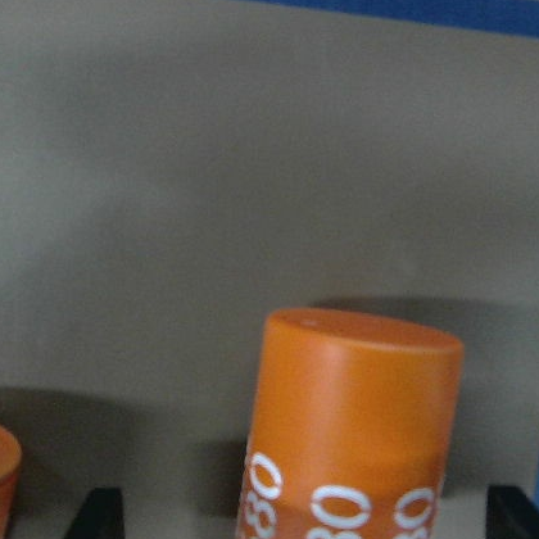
The arm's lateral step to align the jaws with the orange cylinder @ [357, 389] is 0.6 cm right.
From the hand camera's perspective, the orange cylinder @ [357, 389] is offset from the gripper centerline by 4.1 cm up.
